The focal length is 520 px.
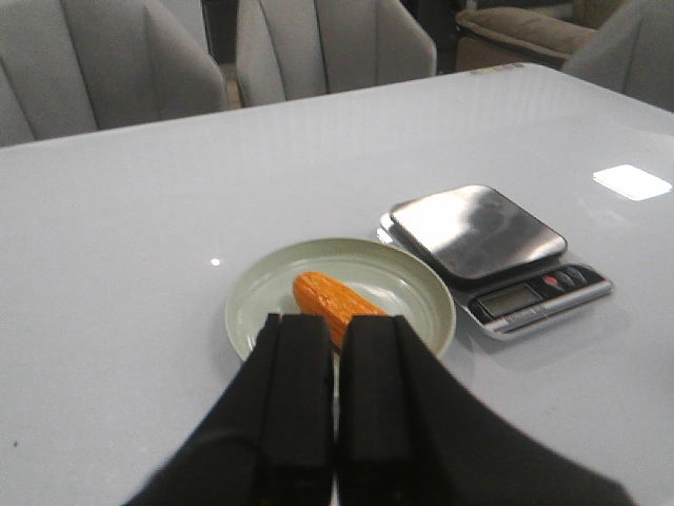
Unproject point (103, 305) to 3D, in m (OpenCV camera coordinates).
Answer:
(-0.221, 0.071, 0.491)

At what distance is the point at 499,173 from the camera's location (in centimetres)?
71.0

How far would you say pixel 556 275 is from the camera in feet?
1.591

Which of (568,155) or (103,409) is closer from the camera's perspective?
(103,409)

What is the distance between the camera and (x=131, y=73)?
1054mm

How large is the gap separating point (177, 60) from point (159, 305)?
703 millimetres

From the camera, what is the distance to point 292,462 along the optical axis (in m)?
0.072

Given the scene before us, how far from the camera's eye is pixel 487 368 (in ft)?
1.390

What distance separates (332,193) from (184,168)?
0.727 ft

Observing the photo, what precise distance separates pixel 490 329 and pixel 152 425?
0.893 ft

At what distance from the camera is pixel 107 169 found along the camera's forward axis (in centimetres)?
72.9

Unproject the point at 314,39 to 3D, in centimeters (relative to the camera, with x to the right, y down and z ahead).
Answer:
(-5.6, -44.8, 122.3)

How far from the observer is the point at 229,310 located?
1.440ft

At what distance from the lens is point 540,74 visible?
106.4cm

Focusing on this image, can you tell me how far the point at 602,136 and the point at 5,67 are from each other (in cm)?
103.3

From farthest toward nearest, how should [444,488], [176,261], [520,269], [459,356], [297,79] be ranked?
[297,79], [176,261], [520,269], [459,356], [444,488]

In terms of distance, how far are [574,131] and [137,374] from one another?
2.386 feet

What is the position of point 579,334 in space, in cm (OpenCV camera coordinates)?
(21.2, 9.2, 45.6)

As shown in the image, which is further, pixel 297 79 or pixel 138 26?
pixel 297 79

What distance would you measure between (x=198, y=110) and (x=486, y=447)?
1.081 m

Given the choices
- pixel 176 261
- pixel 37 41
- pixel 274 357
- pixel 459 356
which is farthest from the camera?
pixel 37 41

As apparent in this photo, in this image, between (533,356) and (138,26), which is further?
(138,26)

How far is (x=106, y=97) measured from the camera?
1.063 meters
